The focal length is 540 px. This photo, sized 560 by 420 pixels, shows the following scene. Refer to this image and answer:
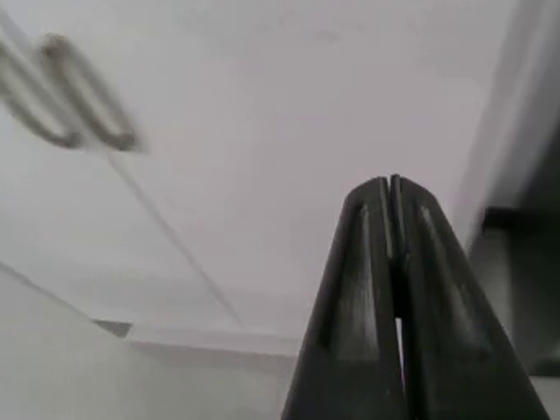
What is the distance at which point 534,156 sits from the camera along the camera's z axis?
2.949ft

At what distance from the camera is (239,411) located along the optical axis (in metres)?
1.063

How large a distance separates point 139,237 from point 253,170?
0.631 feet

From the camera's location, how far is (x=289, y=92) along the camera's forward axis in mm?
361

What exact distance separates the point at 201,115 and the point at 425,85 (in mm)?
160

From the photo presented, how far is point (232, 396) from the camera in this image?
3.539 feet

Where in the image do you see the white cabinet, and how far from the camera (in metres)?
[306, 128], 0.390 metres

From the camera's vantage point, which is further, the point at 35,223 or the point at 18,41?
the point at 35,223

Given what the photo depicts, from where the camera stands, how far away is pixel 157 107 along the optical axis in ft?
1.298

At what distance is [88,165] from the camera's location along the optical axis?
0.472 meters

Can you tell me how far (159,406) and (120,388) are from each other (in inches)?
3.79

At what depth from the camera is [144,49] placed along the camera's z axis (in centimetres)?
35.0

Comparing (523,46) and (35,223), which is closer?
(523,46)

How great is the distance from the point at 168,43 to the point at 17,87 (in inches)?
4.94

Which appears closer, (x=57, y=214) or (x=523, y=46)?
(x=523, y=46)

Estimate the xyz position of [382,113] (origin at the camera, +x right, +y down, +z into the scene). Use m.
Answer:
(0.072, -0.067, 0.365)

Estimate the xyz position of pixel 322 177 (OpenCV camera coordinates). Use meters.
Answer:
(0.036, -0.027, 0.439)

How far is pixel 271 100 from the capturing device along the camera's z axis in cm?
37.2
